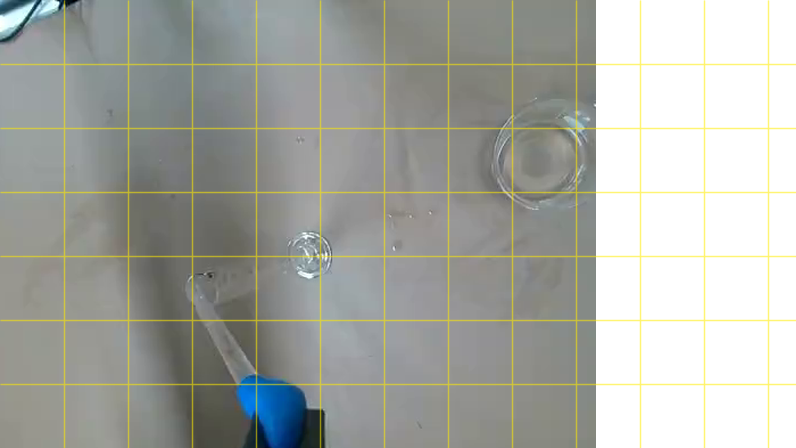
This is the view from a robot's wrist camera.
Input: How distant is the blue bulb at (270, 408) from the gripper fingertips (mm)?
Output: From the fingertips, the distance to the blue bulb at (270, 408) comes to 24 mm.
